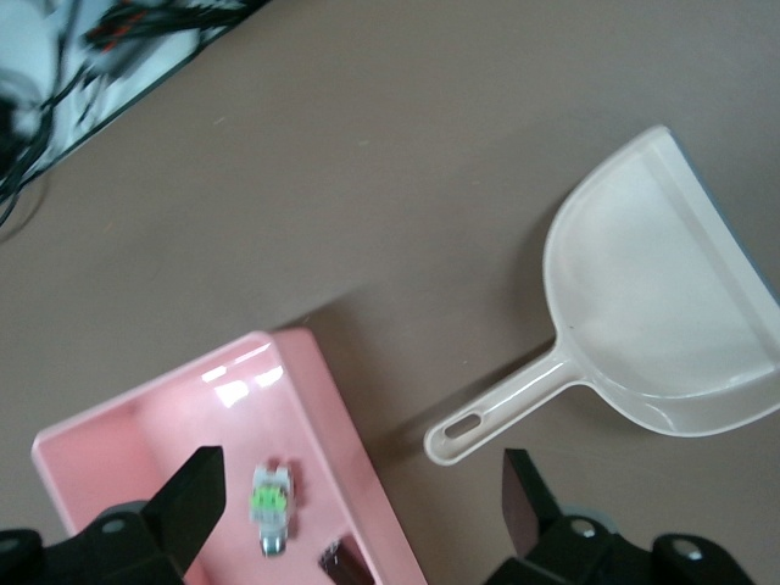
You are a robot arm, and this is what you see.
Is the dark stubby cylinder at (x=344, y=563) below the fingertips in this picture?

yes

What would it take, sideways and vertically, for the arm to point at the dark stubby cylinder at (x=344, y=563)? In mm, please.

37 left and 211 down

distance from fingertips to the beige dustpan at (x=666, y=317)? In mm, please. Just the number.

333

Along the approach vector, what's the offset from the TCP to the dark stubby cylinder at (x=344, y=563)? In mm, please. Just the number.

259

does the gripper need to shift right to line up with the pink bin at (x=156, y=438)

no

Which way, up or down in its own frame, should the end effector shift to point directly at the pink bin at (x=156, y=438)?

down

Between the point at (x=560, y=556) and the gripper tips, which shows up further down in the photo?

the point at (x=560, y=556)

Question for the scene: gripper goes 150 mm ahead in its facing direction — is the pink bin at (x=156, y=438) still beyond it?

yes

